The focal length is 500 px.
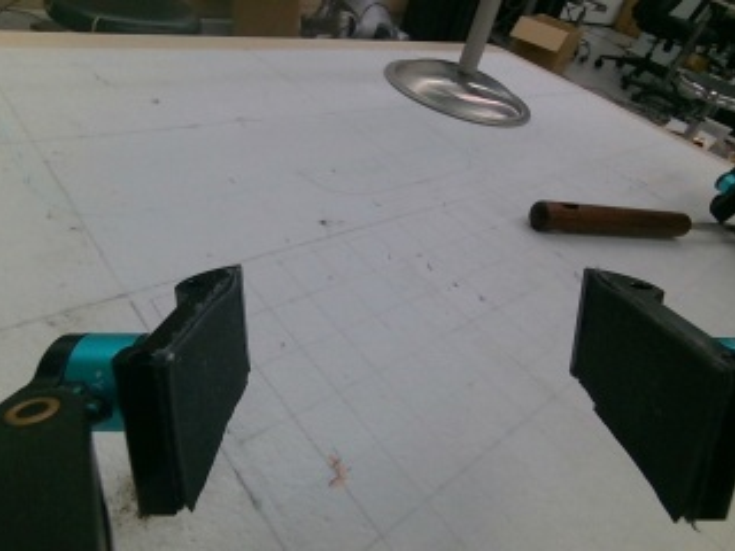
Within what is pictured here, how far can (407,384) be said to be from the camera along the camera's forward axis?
0.19 metres

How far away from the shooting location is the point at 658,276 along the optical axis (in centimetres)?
30.5

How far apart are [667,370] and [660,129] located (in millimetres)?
618

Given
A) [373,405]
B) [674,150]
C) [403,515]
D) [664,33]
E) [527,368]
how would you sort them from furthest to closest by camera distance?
[664,33] → [674,150] → [527,368] → [373,405] → [403,515]

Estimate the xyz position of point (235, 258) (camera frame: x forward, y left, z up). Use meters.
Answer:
(0.220, 0.059, 0.008)

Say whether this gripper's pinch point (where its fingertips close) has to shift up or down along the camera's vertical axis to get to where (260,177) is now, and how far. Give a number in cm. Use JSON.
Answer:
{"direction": "up", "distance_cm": 6.1}

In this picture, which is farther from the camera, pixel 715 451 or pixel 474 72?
pixel 474 72

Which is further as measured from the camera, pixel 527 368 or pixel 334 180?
pixel 334 180

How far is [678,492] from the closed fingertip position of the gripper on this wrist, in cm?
6.0

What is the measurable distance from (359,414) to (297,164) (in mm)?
177

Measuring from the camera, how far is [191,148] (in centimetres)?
28.5

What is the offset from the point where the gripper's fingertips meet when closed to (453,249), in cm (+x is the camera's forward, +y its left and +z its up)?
(15.7, -3.7, 2.0)

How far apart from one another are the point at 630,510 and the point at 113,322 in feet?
0.63

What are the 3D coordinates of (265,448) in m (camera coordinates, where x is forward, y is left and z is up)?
(0.155, 0.032, -0.054)

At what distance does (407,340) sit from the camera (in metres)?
0.21

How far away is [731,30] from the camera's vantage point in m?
3.44

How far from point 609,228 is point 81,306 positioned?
29.8 cm

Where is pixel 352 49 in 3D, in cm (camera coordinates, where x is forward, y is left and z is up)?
(51.8, 1.6, 23.7)

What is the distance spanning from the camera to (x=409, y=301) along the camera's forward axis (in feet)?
0.74

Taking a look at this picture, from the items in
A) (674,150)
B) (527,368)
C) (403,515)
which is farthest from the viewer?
(674,150)

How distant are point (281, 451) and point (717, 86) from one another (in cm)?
245.3

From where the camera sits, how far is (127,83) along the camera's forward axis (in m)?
0.33

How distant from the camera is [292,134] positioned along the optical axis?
1.086 feet

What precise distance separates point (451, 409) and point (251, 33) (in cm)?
227.3

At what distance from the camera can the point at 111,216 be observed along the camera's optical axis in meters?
0.22

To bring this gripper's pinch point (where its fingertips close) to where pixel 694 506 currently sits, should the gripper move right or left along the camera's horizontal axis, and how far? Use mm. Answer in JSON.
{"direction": "right", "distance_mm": 37}

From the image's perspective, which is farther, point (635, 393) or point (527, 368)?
point (527, 368)
